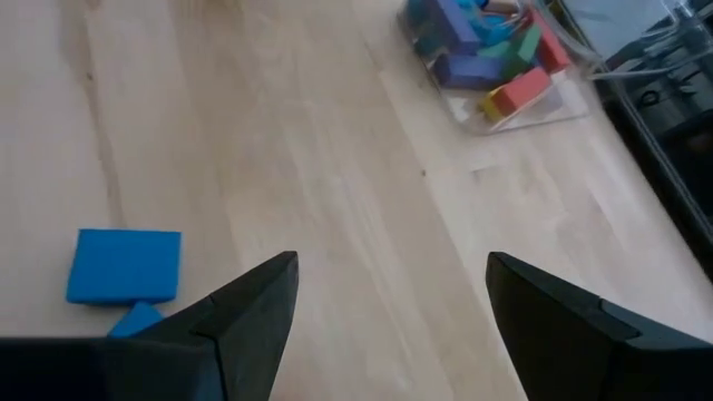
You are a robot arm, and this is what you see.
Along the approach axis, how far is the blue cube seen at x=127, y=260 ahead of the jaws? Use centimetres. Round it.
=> 3 cm.
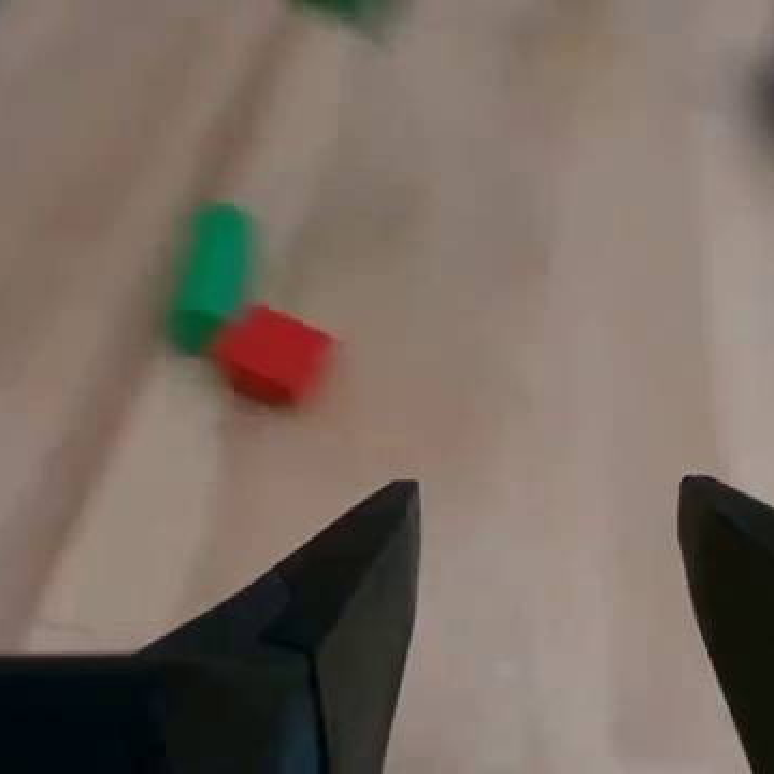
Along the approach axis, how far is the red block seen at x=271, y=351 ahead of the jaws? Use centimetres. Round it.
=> 16 cm.
